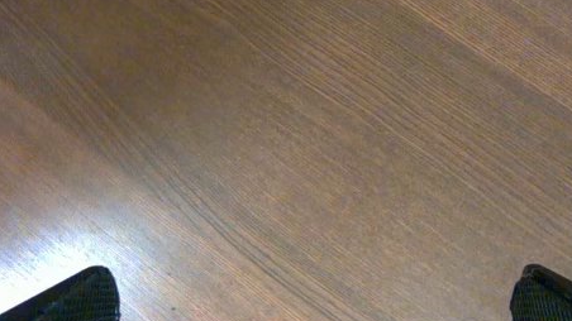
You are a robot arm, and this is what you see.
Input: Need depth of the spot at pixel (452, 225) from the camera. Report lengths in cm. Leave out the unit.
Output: 34.5
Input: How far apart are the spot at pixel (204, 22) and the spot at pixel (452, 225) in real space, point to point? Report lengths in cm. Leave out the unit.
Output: 29.7
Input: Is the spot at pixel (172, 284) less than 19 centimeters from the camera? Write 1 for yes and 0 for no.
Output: 0
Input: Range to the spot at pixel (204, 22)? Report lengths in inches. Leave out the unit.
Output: 15.7
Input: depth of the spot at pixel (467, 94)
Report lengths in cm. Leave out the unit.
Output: 34.3
